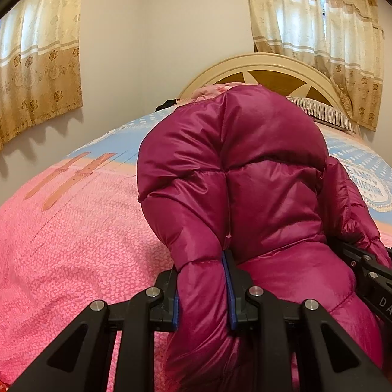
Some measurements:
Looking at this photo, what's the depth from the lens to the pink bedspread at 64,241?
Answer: ~23.6 cm
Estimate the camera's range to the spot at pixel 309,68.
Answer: ~112.0 cm
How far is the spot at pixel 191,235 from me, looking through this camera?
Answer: ~9.7 cm
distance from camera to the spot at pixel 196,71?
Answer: ~155.8 cm
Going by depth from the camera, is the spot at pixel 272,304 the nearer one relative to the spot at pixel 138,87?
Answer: yep
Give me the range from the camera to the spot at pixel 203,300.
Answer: ~7.4 cm
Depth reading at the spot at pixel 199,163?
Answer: ~11.8 cm
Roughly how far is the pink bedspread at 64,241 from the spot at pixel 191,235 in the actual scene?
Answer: ~25.4 cm
